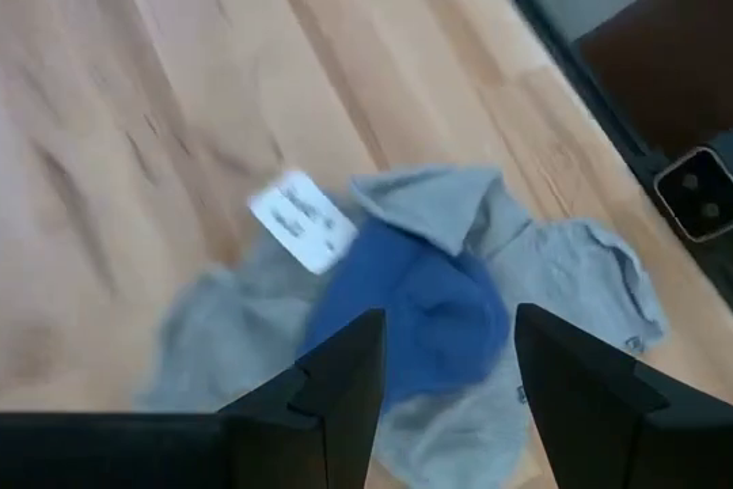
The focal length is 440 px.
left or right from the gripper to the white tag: left
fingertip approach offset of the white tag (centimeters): 11.8
